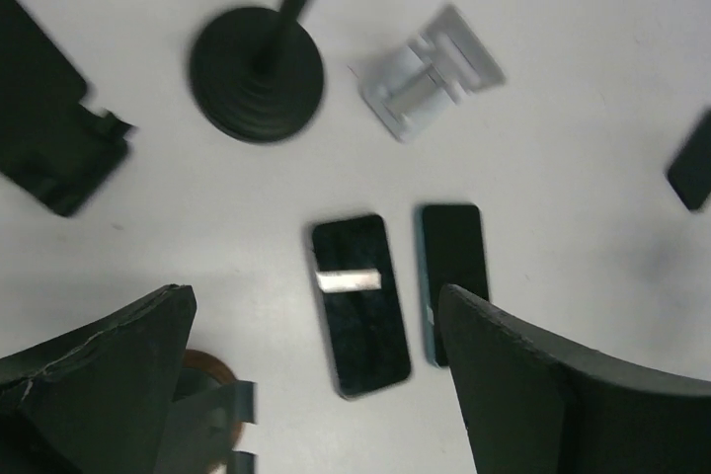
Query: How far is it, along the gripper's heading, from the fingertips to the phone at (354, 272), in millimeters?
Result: 127 millimeters.
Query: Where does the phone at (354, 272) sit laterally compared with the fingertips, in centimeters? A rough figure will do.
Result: Right 3 centimeters.
